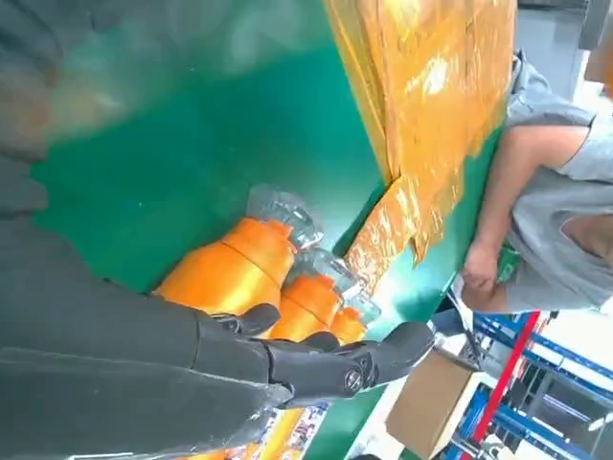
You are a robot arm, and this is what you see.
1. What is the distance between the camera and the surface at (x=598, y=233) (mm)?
About 740 mm
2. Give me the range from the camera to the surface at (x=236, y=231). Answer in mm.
About 285 mm
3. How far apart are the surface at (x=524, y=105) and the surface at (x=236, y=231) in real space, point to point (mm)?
About 778 mm
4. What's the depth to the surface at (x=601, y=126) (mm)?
About 682 mm
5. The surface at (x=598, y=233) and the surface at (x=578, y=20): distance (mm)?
About 602 mm
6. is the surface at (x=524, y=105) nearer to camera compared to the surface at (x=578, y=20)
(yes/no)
Yes
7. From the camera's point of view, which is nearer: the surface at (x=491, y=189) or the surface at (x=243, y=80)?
The surface at (x=243, y=80)
